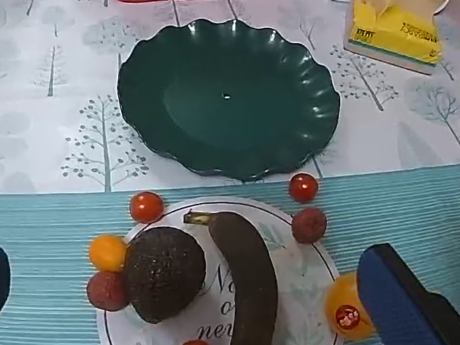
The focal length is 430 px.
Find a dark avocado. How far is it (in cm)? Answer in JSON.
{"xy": [165, 283], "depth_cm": 28.1}
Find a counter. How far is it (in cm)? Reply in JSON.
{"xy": [14, 102], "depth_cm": 46.0}
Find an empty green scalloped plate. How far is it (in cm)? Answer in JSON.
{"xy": [230, 102], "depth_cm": 46.3}
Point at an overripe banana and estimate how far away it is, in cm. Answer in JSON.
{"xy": [251, 297], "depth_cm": 29.5}
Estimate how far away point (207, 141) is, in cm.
42.8
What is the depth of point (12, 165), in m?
0.401
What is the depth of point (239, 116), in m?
0.451
